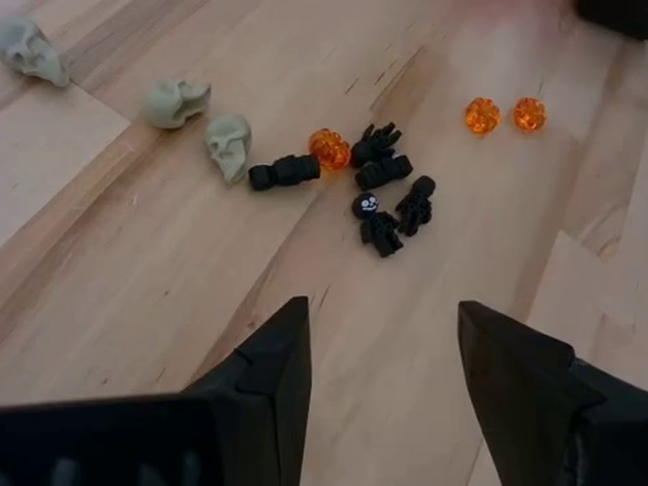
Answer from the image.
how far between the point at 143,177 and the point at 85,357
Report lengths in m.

0.083 m

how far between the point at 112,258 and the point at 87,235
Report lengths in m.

0.015 m

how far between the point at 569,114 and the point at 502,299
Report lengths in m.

0.162 m

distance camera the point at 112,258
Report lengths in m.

0.199 m

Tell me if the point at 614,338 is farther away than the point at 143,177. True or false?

True

